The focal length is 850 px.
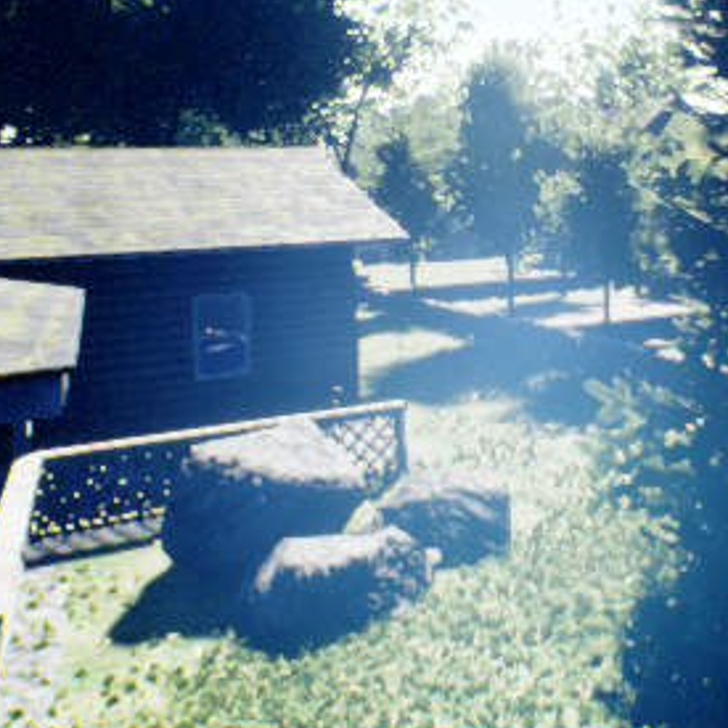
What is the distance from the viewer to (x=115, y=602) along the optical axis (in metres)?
10.0

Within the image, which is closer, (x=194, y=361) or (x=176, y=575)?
(x=176, y=575)

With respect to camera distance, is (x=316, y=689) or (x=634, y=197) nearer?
(x=316, y=689)

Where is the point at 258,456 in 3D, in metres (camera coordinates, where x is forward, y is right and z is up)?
(10.13, -1.09, -0.94)

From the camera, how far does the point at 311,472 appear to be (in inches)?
392

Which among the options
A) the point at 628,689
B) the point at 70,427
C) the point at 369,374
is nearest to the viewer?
the point at 628,689

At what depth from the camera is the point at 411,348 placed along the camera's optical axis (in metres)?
25.2

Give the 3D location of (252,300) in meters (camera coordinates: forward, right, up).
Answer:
(16.86, -2.01, 1.33)

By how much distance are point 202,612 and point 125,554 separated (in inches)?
86.4

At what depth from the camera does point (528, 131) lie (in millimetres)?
25566

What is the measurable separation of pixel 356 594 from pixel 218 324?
2384 centimetres

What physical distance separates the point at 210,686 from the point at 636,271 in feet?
50.3

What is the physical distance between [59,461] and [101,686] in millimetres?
4355

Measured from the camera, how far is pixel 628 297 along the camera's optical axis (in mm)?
34494

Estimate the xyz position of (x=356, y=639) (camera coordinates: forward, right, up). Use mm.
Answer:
(8518, 17, -2444)

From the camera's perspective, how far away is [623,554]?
963cm

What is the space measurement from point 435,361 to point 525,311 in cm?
1052

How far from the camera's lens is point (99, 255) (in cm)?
1450

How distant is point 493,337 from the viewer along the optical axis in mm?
25027

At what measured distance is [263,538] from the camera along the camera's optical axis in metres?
9.79

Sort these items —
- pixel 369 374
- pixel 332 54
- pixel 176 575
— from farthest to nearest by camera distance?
pixel 332 54
pixel 369 374
pixel 176 575

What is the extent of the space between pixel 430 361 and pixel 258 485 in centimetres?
1342

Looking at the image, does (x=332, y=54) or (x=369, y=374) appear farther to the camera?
(x=332, y=54)
